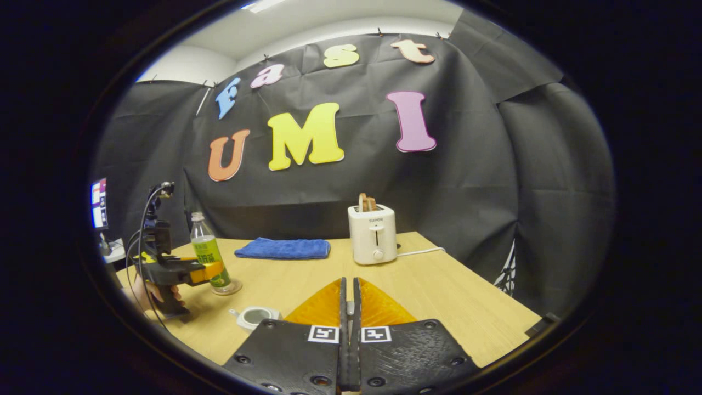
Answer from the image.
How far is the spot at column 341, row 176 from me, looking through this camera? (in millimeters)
686 millimeters
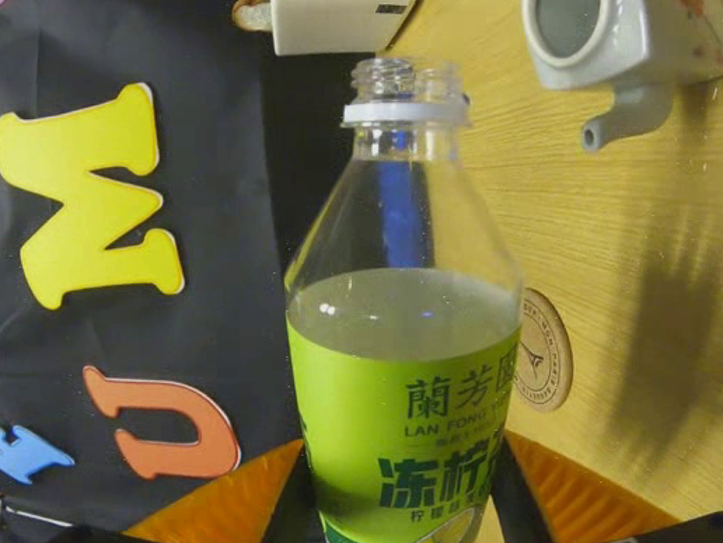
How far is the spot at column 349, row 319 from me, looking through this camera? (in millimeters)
91 millimeters
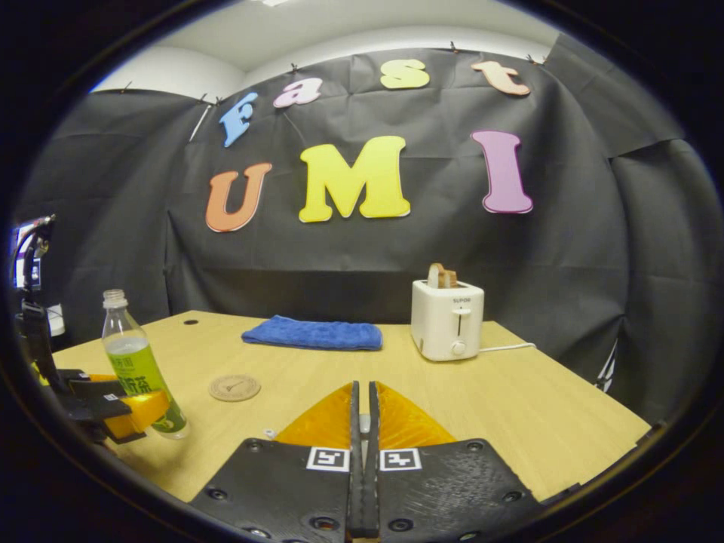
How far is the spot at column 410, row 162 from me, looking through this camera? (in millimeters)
657 millimeters
